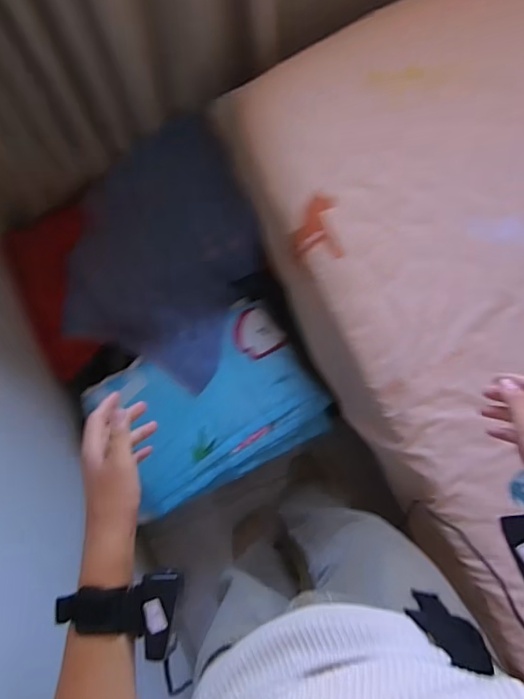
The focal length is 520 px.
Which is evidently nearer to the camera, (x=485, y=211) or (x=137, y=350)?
(x=485, y=211)

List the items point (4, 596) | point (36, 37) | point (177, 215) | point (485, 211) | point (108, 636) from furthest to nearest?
point (177, 215), point (485, 211), point (36, 37), point (4, 596), point (108, 636)

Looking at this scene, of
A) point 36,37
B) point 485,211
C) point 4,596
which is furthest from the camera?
point 485,211

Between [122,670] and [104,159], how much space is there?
114.2cm

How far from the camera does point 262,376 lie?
3.995ft

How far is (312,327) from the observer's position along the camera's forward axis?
1158 millimetres

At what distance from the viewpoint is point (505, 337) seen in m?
1.010

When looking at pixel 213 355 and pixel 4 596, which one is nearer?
pixel 4 596

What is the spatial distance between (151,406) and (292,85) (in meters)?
0.680

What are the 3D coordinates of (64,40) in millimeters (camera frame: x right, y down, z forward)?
(-355, -532, 946)

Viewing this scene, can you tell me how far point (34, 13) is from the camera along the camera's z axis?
2.842 feet

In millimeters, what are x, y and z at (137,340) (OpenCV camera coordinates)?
(-316, -15, 1267)

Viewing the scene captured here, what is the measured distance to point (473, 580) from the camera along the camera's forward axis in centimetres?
94.5

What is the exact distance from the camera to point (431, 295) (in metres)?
1.011

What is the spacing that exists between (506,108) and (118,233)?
81.5 centimetres

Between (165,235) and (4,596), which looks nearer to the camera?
(4,596)

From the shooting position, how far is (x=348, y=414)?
1147 millimetres

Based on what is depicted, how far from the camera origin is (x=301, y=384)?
122.8cm

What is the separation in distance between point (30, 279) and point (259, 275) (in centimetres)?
66.4

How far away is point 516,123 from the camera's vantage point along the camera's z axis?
1074 millimetres

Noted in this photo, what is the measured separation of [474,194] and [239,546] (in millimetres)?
1031

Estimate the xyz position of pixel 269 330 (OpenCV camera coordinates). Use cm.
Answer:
(0.8, -3.6, 124.7)

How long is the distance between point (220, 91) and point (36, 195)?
0.495 meters
